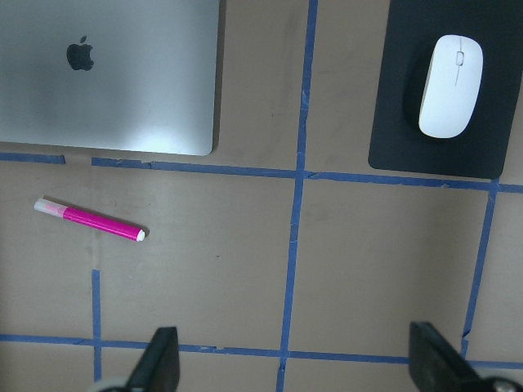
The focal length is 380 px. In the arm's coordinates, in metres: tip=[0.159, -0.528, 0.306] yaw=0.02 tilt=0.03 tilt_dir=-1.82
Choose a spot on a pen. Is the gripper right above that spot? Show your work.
Pen: pixel (90, 219)
Spot straight below the gripper: (275, 213)
Error right in the picture ≈ -0.224 m
Error up in the picture ≈ -0.003 m
Picture right, in the arm's axes = (cos(yaw), sin(yaw)) = (cos(0.02), sin(0.02)) = (1.000, 0.020)
Picture up, in the arm's axes = (-sin(yaw), cos(yaw)) = (-0.020, 1.000)
Move = error right × picture right + error up × picture up = -0.224 × (1.000, 0.020) + (-0.003) × (-0.020, 1.000) = (-0.224, -0.007) m
Target = tip + move = (0.159, -0.528) + (-0.224, -0.007) = (-0.065, -0.535) m
Distance to move = √((-0.224)² + (-0.007)²) = 0.224 m
Lined up (within 0.02 m)? 0.224 ≥ 0.02, so no
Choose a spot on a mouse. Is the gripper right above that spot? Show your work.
Mouse: pixel (451, 86)
Spot straight below the gripper: (275, 213)
Error right in the picture ≈ 0.195 m
Error up in the picture ≈ 0.144 m
Picture right, in the arm's axes = (cos(yaw), sin(yaw)) = (cos(0.02), sin(0.02)) = (1.000, 0.020)
Picture up, in the arm's axes = (-sin(yaw), cos(yaw)) = (-0.020, 1.000)
Move = error right × picture right + error up × picture up = 0.195 × (1.000, 0.020) + 0.144 × (-0.020, 1.000) = (0.192, 0.148) m
Target = tip + move = (0.159, -0.528) + (0.192, 0.148) = (0.351, -0.380) m
Distance to move = √(0.192² + 0.148²) = 0.242 m
Lined up (within 0.02 m)? 0.242 ≥ 0.02, so no
